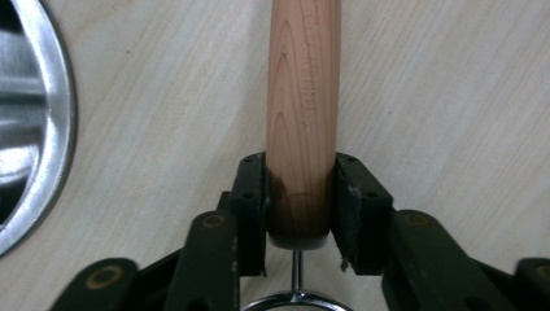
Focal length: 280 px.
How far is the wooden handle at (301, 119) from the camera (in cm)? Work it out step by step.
True span ≈ 2.0 cm
Edge pixels: (267, 118), (334, 120)
Apparent span = √((334 − 267)² + (120 − 118)²) = 67 px
Distance = focal length × true span ÷ apparent span = 280 × 2.0 ÷ 67 = 8.4 cm
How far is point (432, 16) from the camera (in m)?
0.106
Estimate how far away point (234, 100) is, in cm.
10.8
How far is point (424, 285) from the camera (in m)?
0.049
